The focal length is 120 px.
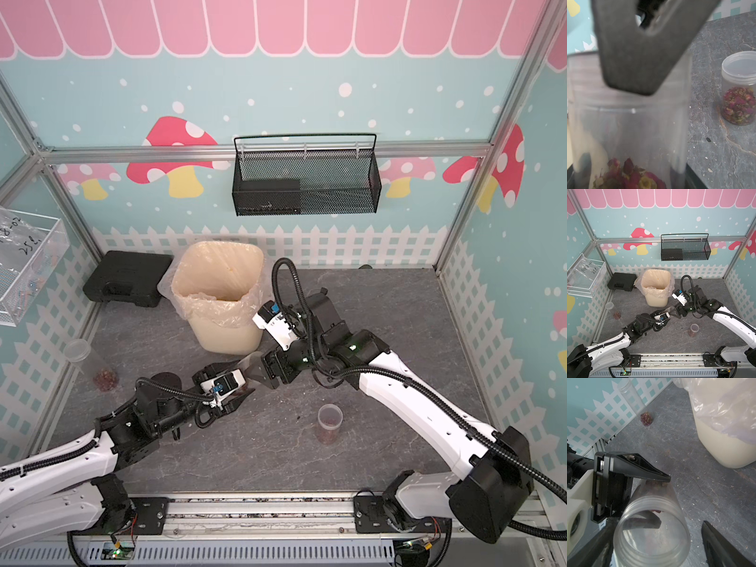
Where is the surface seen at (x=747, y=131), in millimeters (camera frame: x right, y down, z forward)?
(149, 63, 273)

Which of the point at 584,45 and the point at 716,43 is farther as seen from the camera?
the point at 584,45

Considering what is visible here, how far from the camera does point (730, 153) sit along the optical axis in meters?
0.26

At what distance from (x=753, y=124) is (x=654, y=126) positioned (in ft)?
0.92

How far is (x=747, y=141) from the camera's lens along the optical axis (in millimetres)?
264

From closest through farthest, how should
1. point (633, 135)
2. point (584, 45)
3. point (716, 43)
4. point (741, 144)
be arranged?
point (633, 135), point (741, 144), point (716, 43), point (584, 45)

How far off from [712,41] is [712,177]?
1.296ft

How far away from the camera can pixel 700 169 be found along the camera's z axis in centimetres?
24.8

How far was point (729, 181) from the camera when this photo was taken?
231 millimetres

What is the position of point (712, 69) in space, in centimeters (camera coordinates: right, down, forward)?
(13.6, -6.7, 39.7)

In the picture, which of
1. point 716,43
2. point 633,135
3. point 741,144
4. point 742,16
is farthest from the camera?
point 742,16

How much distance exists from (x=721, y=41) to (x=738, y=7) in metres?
0.20

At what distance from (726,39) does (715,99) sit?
0.774 feet

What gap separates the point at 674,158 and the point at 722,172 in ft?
0.69

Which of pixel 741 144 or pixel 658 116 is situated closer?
pixel 658 116

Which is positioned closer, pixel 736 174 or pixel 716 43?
pixel 736 174

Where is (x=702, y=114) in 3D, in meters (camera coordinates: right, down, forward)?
(0.086, 0.042, 0.315)

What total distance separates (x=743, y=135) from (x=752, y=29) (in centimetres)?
34.0

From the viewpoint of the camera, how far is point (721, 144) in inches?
10.54

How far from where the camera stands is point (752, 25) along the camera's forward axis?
0.47 metres

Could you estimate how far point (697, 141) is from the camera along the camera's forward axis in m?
0.28

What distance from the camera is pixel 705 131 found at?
11.42 inches

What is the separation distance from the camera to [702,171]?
0.807ft
